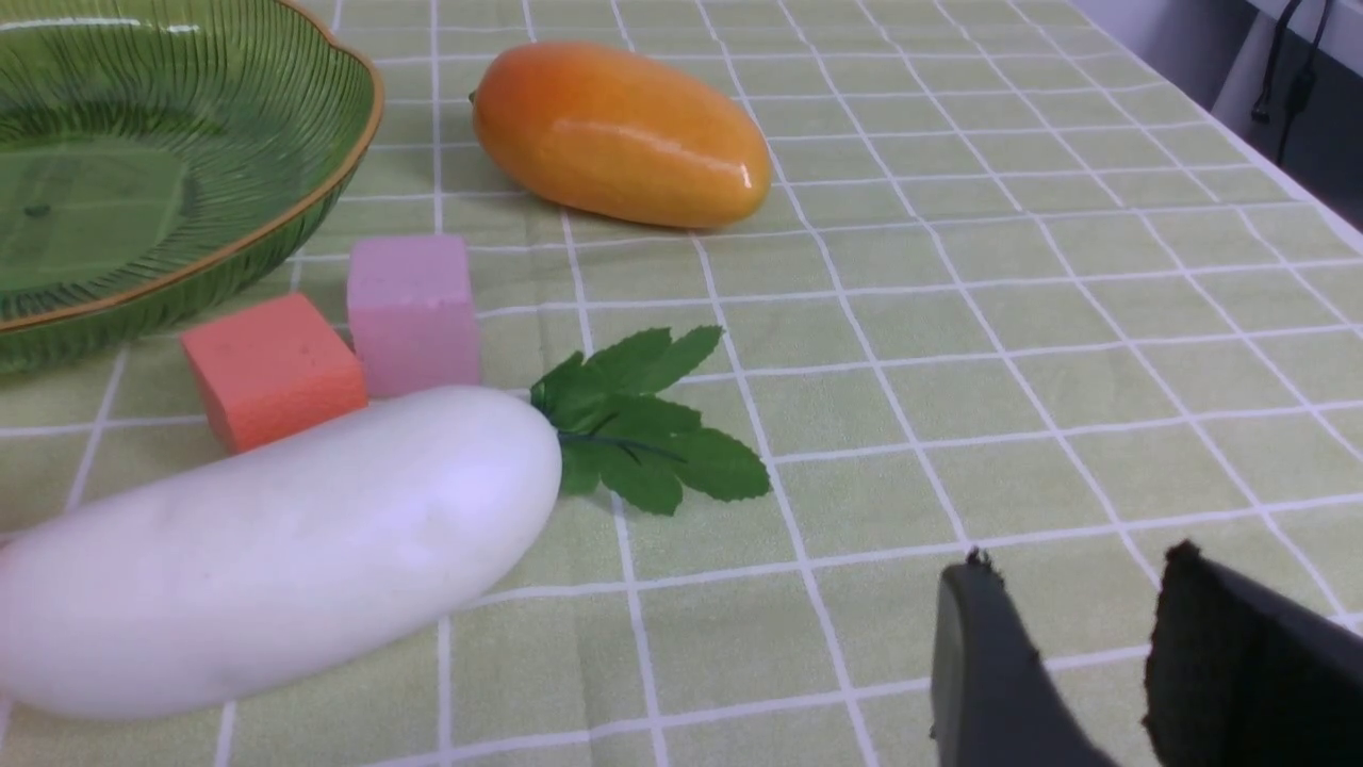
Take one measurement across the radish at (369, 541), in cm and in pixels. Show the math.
Real size ≈ 5.3 cm
Endpoints: (327, 422), (402, 635)
Apparent size = √((402 - 327)² + (635 - 422)²) = 226 px
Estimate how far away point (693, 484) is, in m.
0.272
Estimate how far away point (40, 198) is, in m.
0.361
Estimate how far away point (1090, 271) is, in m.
0.382
